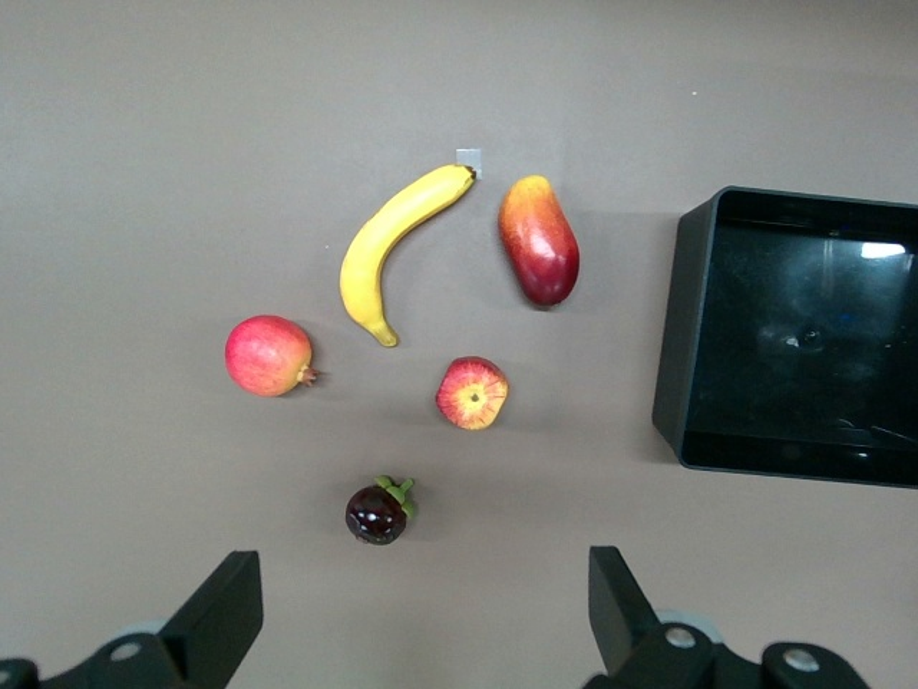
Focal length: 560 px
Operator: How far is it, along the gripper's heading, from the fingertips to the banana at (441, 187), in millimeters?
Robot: 366
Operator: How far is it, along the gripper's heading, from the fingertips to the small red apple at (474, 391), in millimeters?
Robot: 351
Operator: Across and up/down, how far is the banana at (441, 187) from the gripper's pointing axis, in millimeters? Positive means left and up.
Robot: 11, 182
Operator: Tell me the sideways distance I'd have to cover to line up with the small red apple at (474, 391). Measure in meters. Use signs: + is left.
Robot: -0.019
